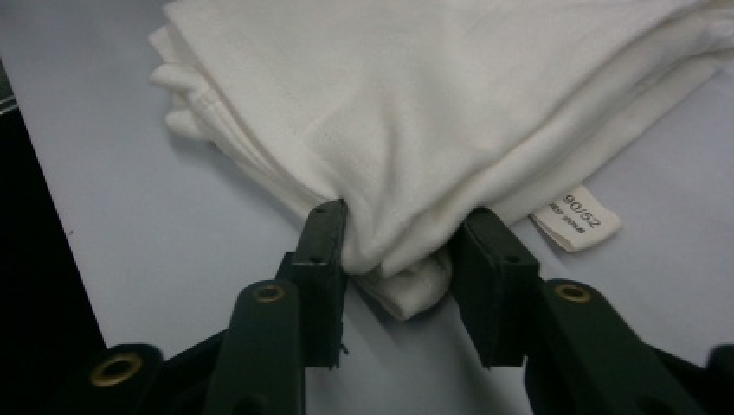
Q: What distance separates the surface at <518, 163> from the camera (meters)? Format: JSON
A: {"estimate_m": 0.087}
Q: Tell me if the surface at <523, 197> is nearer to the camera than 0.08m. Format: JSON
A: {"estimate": false}
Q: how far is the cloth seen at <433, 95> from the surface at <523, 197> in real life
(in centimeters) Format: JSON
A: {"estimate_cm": 3.5}
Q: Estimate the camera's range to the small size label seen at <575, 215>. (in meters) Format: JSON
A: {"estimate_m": 0.113}
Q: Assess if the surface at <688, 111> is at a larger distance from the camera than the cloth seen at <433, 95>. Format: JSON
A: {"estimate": true}
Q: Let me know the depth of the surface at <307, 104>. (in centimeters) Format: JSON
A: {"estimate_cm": 10.8}
